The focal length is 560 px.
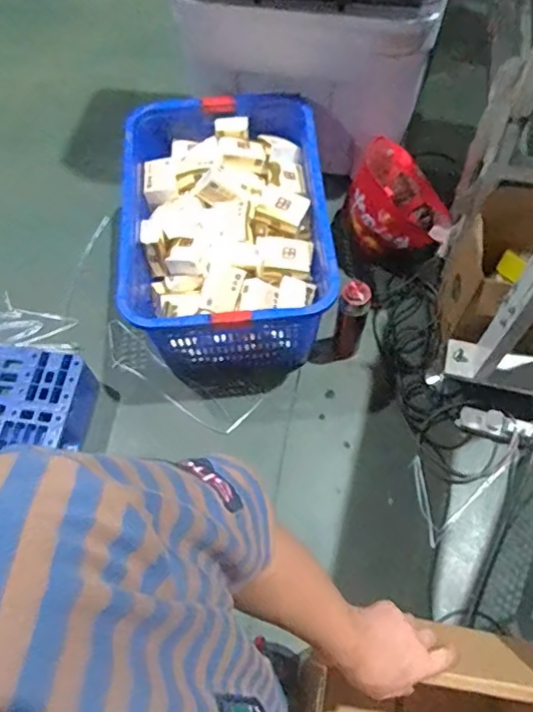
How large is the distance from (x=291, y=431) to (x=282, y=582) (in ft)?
3.446

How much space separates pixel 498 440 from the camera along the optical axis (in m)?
1.419

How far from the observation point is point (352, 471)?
4.694ft

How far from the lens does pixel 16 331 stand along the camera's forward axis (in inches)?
62.45

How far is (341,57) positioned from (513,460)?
1.098 metres

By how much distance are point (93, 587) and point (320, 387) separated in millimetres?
1354

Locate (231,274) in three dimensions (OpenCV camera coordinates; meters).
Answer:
(-0.086, -0.202, 1.388)

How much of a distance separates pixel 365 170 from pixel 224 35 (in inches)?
19.59

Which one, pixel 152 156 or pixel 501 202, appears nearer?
pixel 501 202

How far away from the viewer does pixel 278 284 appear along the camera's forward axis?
4.603 feet

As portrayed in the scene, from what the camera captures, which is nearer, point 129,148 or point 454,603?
point 454,603

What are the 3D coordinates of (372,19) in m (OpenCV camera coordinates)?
(0.252, -0.802, 1.335)

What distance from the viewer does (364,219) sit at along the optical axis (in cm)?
152.1

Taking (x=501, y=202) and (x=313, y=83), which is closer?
(x=501, y=202)

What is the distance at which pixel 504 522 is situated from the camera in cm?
136.0

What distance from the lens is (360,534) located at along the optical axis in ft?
4.459

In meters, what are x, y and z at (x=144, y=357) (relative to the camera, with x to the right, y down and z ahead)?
(-0.349, 0.004, 1.605)

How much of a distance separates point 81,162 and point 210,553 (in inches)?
74.12

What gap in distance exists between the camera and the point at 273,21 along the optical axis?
1384mm

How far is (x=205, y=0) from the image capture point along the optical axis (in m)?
1.371

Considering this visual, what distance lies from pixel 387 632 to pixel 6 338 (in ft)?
4.507
